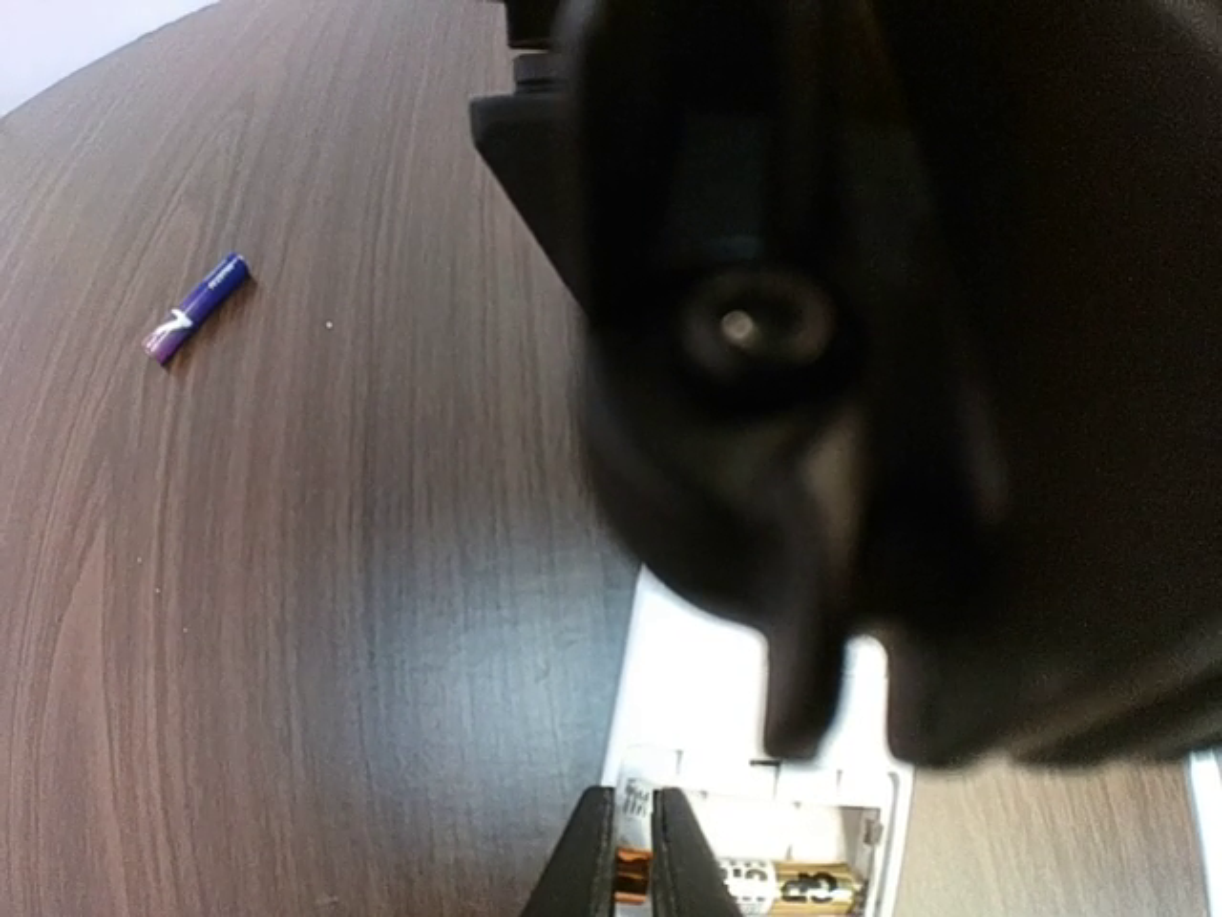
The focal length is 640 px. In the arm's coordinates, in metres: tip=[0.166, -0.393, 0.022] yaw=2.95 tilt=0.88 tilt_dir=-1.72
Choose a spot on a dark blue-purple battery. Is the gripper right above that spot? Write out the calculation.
Dark blue-purple battery: at (197, 308)
Going straight down, the gripper lands at: (639, 805)
Offset right in the image ≈ -0.140 m
Offset up in the image ≈ 0.127 m
Image right, in the arm's axes = (cos(yaw), sin(yaw)) = (cos(2.95), sin(2.95)) = (-0.982, 0.190)
Image up, in the arm's axes = (-sin(yaw), cos(yaw)) = (-0.190, -0.982)
Move = offset right × image right + offset up × image up = -0.140 × (-0.982, 0.190) + 0.127 × (-0.190, -0.982) = (0.113, -0.151) m
New position = tip + move = (0.166, -0.393) + (0.113, -0.151) = (0.279, -0.544) m
Distance to move = √(0.113² + (-0.151)²) = 0.189 m
Lined up (within 0.02 m)? 0.189 ≥ 0.02, so no
